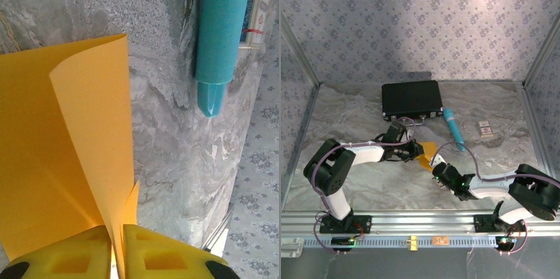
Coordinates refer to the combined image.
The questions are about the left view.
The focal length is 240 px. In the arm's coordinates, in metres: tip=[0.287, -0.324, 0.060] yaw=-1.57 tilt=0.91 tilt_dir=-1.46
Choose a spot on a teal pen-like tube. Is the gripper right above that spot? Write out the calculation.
Teal pen-like tube: at (218, 54)
Where the gripper would land: (53, 204)
Offset right in the picture ~ 0.160 m
Offset up in the picture ~ 0.067 m
Picture right, in the arm's axes = (cos(yaw), sin(yaw)) = (cos(-1.57), sin(-1.57)) = (0.001, -1.000)
Picture up, in the arm's axes = (-sin(yaw), cos(yaw)) = (1.000, 0.001)
Move = offset right * picture right + offset up * picture up = 0.160 * (0.001, -1.000) + 0.067 * (1.000, 0.001) = (0.067, -0.160) m
Goal = tip + move = (0.287, -0.324) + (0.067, -0.160) = (0.354, -0.484) m
Length of the move = sqrt(0.067**2 + (-0.160)**2) = 0.173 m
Lined up (within 0.02 m)? 0.173 >= 0.02, so no
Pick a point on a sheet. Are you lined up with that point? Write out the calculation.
Sheet: at (37, 153)
Where the gripper would land: (53, 204)
Offset right in the picture ~ -0.004 m
Offset up in the picture ~ 0.027 m
Picture right, in the arm's axes = (cos(yaw), sin(yaw)) = (cos(-1.57), sin(-1.57)) = (0.001, -1.000)
Picture up, in the arm's axes = (-sin(yaw), cos(yaw)) = (1.000, 0.001)
Move = offset right * picture right + offset up * picture up = -0.004 * (0.001, -1.000) + 0.027 * (1.000, 0.001) = (0.027, 0.004) m
Goal = tip + move = (0.287, -0.324) + (0.027, 0.004) = (0.314, -0.320) m
Length of the move = sqrt(0.027**2 + 0.004**2) = 0.027 m
Lined up (within 0.02 m)? 0.027 >= 0.02, so no
